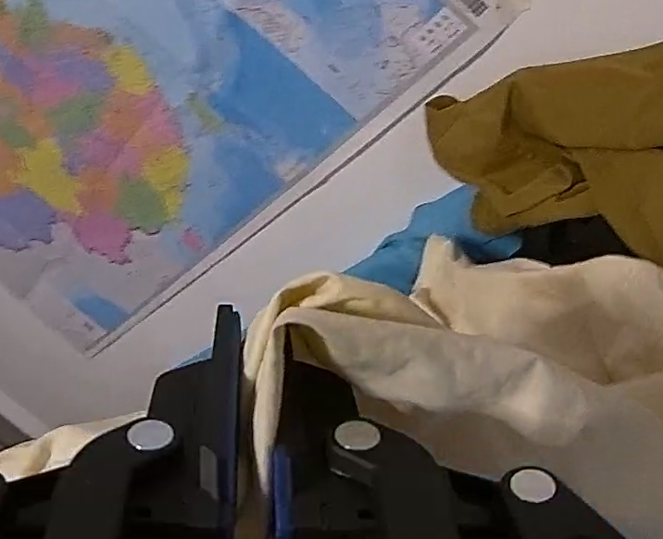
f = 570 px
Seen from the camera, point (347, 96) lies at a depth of 48.1 centimeters.
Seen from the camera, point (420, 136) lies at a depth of 48.9 centimeters.
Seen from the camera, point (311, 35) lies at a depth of 44.4 centimeters.
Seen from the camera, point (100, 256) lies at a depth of 76.5 centimeters.
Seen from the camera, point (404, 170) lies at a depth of 52.2 centimeters.
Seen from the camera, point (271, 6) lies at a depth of 43.1 centimeters.
